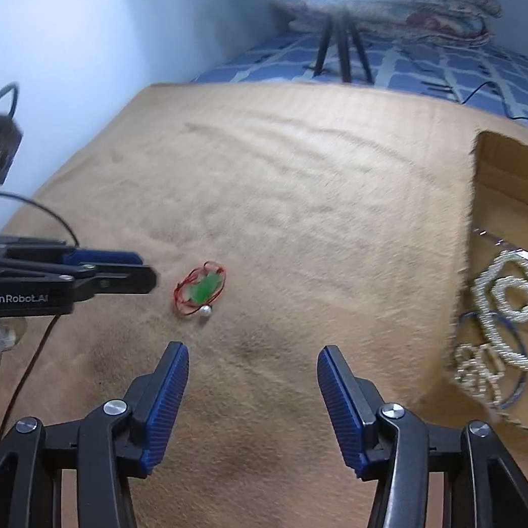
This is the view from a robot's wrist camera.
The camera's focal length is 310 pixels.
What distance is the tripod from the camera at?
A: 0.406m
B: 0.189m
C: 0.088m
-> A
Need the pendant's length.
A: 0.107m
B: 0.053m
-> B
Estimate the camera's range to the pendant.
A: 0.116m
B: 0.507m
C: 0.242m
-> C
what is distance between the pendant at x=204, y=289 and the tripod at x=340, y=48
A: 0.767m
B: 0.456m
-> B
